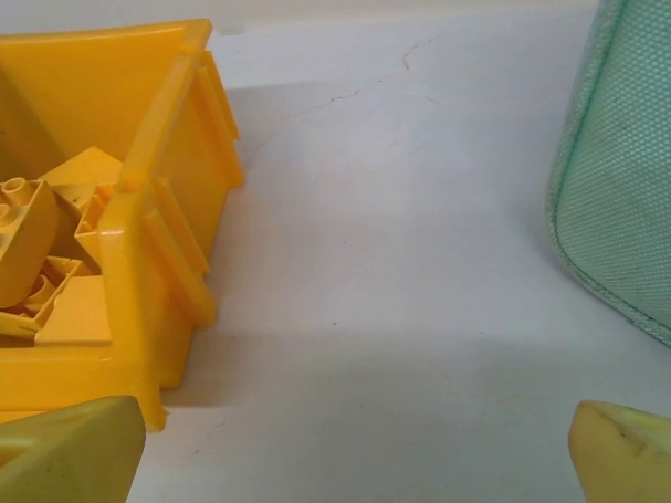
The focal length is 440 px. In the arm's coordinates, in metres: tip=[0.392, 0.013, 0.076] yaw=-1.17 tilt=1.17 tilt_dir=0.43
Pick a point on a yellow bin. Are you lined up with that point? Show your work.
Yellow bin: pixel (166, 232)
Where the gripper would land if lowered vertically: (371, 489)
Offset right in the picture ≈ -0.061 m
Offset up in the picture ≈ 0.063 m
Picture right, in the arm's axes = (cos(yaw), sin(yaw)) = (cos(-1.17), sin(-1.17)) = (0.390, -0.921)
Picture up, in the arm's axes = (-sin(yaw), cos(yaw)) = (0.921, 0.390)
Move = offset right · picture right + offset up · picture up = -0.061 · (0.390, -0.921) + 0.063 · (0.921, 0.390) = (0.034, 0.081) m
Target = tip + move = (0.392, 0.013) + (0.034, 0.081) = (0.426, 0.094) m
Distance to move = √(0.034² + 0.081²) = 0.088 m
Lined up (within 0.02 m)? 0.088 ≥ 0.02, so no
